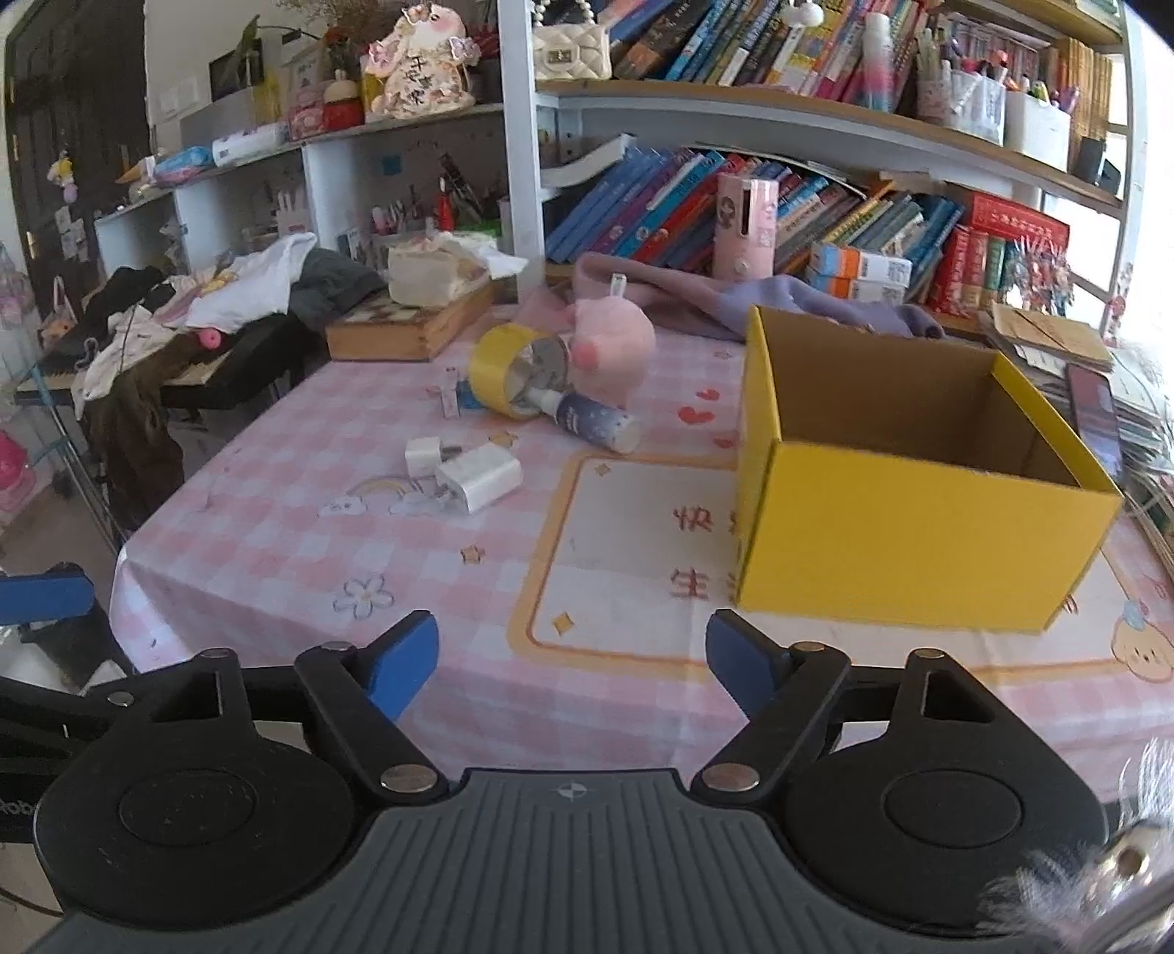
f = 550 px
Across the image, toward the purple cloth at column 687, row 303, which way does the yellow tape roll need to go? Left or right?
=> Right
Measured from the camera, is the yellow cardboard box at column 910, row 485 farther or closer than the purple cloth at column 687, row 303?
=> Closer
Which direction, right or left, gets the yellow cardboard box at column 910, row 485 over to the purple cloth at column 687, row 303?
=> Left
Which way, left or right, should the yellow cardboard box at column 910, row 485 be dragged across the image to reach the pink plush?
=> Left
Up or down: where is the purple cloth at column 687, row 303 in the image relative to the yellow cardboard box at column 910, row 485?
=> Up
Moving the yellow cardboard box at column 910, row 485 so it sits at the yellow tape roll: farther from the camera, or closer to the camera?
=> Farther
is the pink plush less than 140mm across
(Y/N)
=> Y
